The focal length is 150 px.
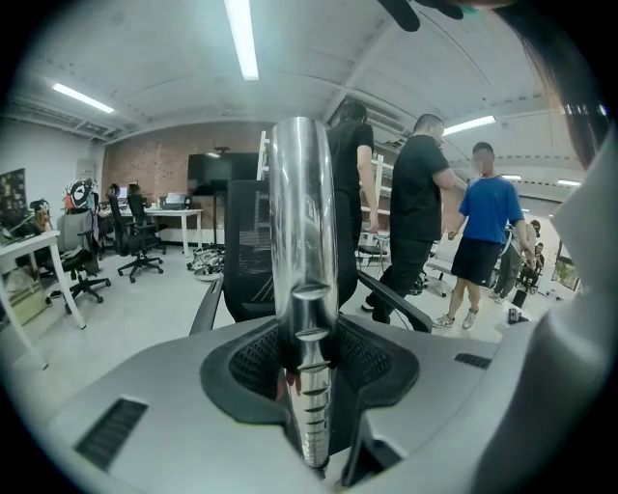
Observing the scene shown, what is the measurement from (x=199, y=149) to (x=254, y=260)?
341.8 cm

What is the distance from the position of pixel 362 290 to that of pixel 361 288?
69 millimetres

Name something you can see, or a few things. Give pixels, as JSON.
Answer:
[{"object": "wand", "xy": [300, 290]}]

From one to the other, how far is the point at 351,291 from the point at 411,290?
1759mm

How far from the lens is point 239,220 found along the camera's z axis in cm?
46.3

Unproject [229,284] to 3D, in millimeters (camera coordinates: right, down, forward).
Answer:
(-243, 120, 416)

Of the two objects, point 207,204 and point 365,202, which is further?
point 365,202

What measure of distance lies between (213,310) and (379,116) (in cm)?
347.8

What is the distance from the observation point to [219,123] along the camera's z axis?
2251 millimetres

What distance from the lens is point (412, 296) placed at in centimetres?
169.1

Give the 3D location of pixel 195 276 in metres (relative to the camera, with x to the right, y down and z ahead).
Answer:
(-1.451, 0.402, 1.614)

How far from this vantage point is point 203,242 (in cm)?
271.7

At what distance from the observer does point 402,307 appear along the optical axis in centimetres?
38.7

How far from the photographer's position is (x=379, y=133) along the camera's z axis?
2.474m

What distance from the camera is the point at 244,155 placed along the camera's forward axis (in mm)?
2123

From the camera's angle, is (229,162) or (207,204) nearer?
(229,162)

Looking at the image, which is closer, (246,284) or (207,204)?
(246,284)

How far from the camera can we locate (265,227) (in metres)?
0.501
